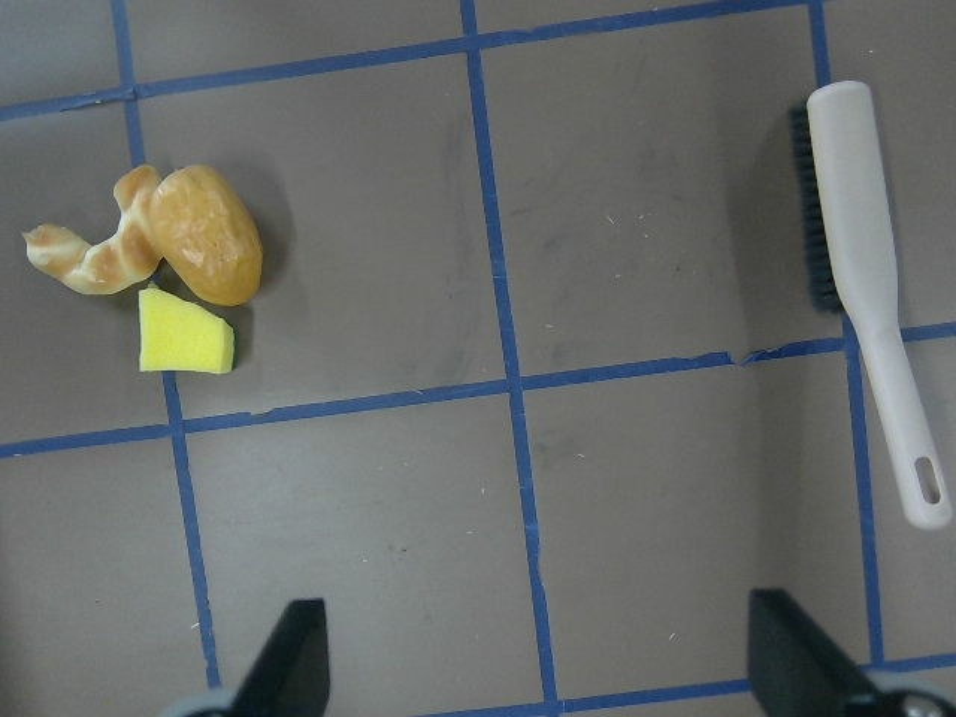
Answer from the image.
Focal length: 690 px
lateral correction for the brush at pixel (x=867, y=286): right
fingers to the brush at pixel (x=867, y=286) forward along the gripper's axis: 28cm
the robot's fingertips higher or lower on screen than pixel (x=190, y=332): lower
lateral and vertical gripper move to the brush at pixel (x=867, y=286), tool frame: right by 22cm, up by 8cm
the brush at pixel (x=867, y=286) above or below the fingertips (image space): above
